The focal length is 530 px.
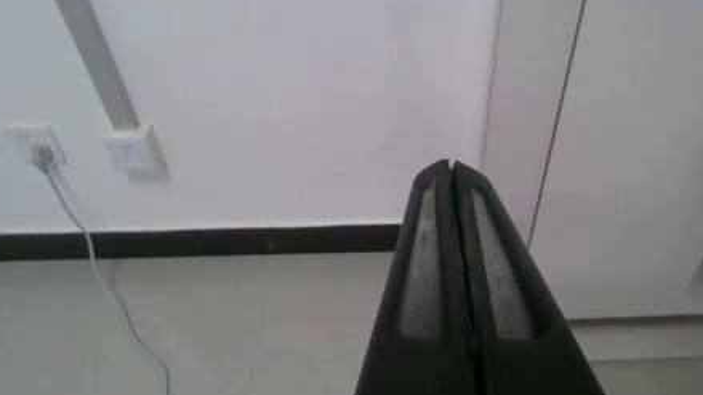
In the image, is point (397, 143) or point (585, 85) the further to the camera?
point (397, 143)

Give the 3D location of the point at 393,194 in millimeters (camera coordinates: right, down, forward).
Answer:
(79, -6, 1000)

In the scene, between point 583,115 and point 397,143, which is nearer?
point 583,115

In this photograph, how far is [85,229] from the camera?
3.467ft

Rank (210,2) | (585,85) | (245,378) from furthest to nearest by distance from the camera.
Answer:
(245,378), (210,2), (585,85)

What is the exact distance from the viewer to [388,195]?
100.4cm

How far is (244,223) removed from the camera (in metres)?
1.050

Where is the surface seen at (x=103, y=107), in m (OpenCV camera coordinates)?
(-0.399, -0.145, 0.881)

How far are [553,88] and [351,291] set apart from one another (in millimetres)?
620

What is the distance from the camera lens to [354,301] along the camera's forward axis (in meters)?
1.013

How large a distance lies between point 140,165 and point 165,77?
0.173 metres

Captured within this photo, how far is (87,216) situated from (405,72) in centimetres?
66.6

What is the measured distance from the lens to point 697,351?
0.910 m

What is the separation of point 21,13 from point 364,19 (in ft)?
1.600

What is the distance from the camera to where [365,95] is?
86.1 centimetres

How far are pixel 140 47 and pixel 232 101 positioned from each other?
0.504ft

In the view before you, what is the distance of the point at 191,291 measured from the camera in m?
1.044

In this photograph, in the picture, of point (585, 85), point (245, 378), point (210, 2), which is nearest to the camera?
point (585, 85)

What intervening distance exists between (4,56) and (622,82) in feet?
2.836

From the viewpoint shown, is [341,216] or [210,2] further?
[341,216]

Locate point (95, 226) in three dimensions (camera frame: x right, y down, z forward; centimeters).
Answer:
(-49.4, 5.6, 105.7)

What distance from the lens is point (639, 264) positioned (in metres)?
0.711

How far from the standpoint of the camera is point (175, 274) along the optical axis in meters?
1.072
